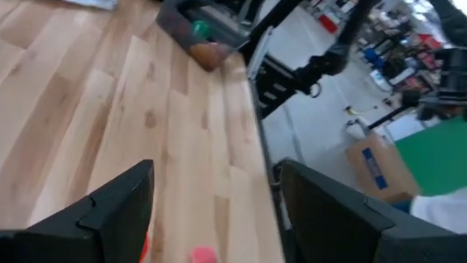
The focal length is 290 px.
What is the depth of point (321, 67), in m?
0.854
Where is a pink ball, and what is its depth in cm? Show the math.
Position in the image: (204, 257)
Opposite edges: (191, 262), (217, 260)
Size in pixels = √((217 − 191)² + (262 − 260)²) = 26 px
True size ≈ 3.2 cm
Distance from the camera = focal length × true size / size in pixels = 290 × 3.2 / 26 = 35.7 cm
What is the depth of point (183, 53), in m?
0.643
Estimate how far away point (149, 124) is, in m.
0.464
